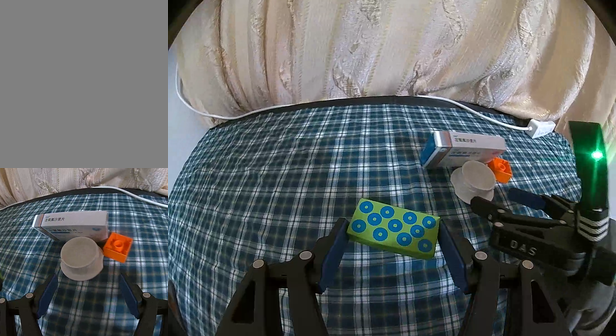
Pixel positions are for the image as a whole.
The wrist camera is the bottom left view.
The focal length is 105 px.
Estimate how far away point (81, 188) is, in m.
0.315
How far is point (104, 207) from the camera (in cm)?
23.1
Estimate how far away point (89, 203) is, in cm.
25.4
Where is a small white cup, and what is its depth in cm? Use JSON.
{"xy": [81, 261], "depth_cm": 12.7}
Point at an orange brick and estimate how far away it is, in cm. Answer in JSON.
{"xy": [118, 249], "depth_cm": 13.1}
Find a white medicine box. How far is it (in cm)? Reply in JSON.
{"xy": [74, 225], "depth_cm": 11.6}
